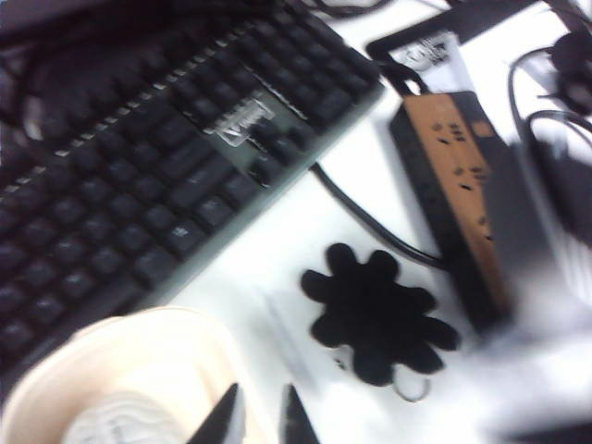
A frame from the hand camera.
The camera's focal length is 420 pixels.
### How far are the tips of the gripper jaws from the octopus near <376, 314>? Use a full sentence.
The straight-line distance between the gripper tips and the octopus near <376, 314> is 15 centimetres.

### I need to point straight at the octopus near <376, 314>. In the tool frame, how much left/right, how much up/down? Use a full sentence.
The gripper should go 5 centimetres to the right and 8 centimetres down.

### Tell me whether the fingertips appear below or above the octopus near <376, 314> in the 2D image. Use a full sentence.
In the 2D image, the fingertips are below the octopus near <376, 314>.

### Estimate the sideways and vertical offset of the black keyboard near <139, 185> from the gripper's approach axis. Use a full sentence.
Move the gripper 9 centimetres to the left and 3 centimetres down.

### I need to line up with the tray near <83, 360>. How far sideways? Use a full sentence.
To line the gripper up with the tray near <83, 360>, it needs to move 11 centimetres to the left.

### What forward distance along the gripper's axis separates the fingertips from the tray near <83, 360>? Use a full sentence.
The remaining forward travel before the fingers are even with the tray near <83, 360> is 9 centimetres.

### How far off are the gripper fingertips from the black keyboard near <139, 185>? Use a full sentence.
The straight-line distance between the gripper tips and the black keyboard near <139, 185> is 20 centimetres.

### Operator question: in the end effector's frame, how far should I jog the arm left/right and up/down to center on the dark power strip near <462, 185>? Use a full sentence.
The gripper should go 12 centimetres to the right and 5 centimetres down.

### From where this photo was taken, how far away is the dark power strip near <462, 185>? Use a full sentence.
The z-distance from the camera to the dark power strip near <462, 185> is 31 centimetres.

